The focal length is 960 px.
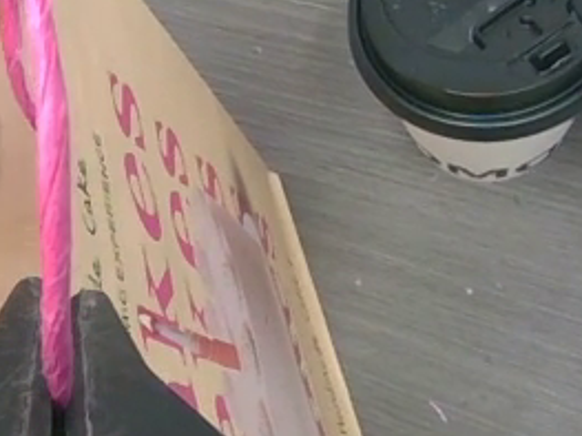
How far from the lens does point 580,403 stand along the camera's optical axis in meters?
0.406

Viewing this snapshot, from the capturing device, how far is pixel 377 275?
0.431 m

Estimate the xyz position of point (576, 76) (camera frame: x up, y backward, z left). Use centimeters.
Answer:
(4.4, -31.8, -8.5)

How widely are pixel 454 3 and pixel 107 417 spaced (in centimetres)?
26.5

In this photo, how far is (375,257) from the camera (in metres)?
0.434

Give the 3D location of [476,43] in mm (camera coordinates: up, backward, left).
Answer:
(57, -328, -58)

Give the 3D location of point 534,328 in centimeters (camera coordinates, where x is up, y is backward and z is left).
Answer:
(-4.4, -41.5, -9.4)

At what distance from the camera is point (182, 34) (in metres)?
0.477

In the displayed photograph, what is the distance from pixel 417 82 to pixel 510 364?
0.144m

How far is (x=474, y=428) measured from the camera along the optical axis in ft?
1.343

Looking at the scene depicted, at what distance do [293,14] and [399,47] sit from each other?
0.501 ft

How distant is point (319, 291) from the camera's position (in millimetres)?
434

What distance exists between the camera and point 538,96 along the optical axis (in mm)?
319

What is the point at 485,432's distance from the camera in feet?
1.340

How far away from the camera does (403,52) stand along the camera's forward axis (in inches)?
12.86
